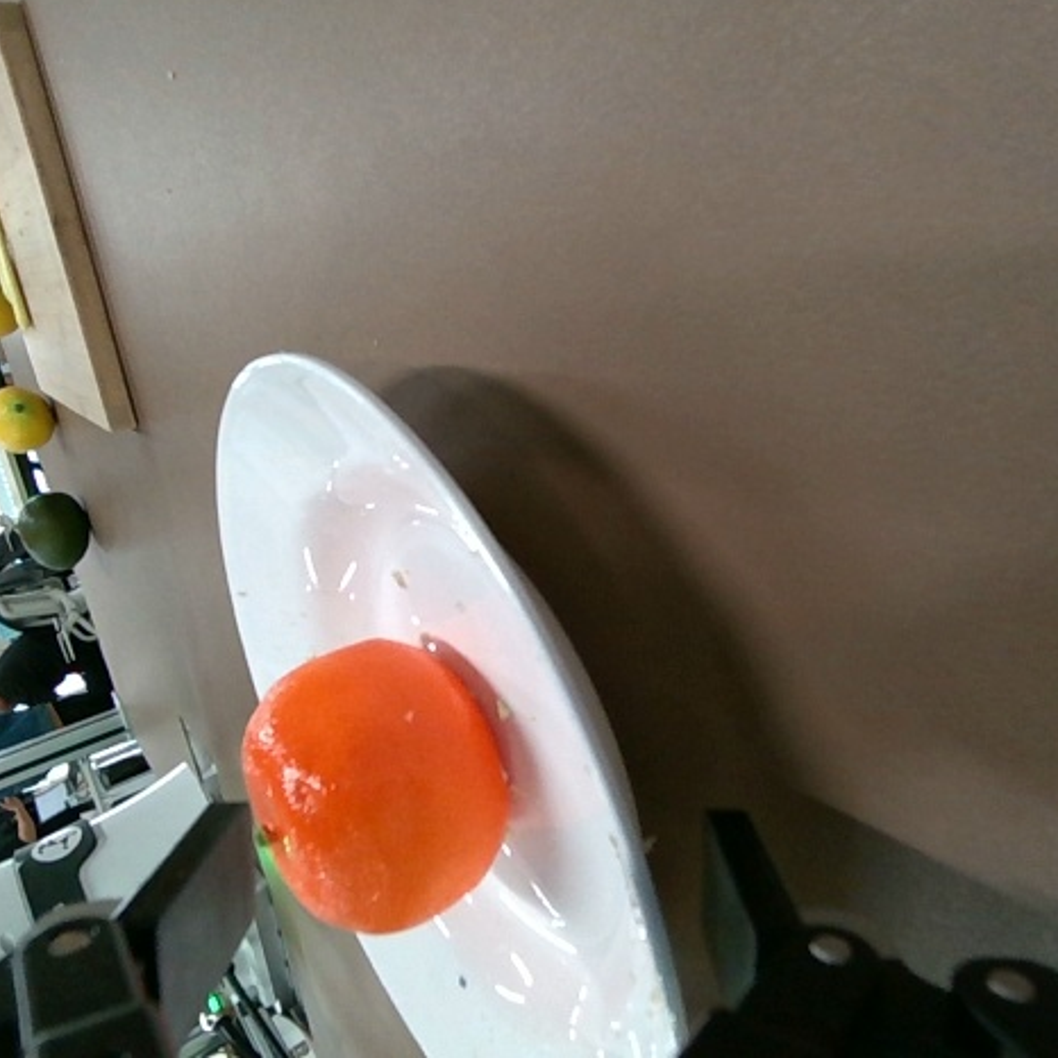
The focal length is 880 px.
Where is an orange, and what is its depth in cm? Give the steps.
Location: (371, 761)
Endpoints: (317, 657), (438, 911)
Size in pixels = sqrt((438 - 317)**2 + (911 - 657)**2) = 281 px
Actual size ~ 6.9 cm
Distance = focal length * actual size / size in pixels = 880 * 6.9 / 281 = 21.6 cm
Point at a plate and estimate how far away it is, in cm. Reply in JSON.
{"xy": [350, 536], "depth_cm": 25.4}
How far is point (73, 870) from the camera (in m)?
0.642
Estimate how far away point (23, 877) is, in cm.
63.4
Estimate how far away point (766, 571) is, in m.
0.139
